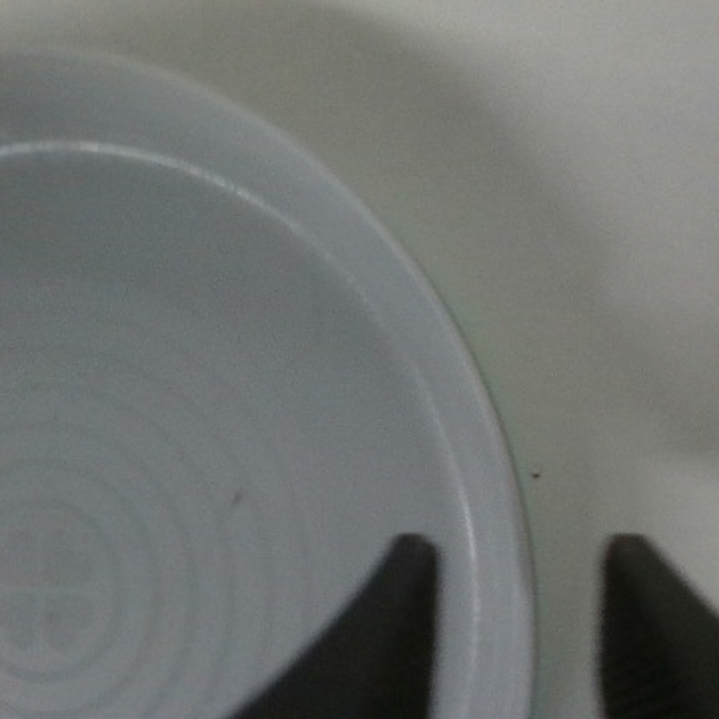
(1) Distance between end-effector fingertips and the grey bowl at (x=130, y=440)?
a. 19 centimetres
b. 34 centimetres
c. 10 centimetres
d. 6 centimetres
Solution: c
